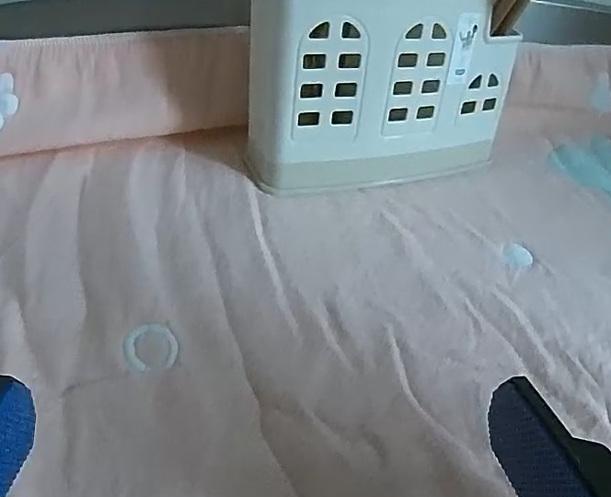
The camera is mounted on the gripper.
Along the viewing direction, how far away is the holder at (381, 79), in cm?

About 34.6 centimeters.

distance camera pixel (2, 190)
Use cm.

About 35.1 centimeters.

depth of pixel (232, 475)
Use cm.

About 21.3 centimeters.

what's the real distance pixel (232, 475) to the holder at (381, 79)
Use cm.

About 25.0 centimeters.

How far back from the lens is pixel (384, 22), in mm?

About 320 millimeters.

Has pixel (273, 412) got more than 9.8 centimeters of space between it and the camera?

Yes.

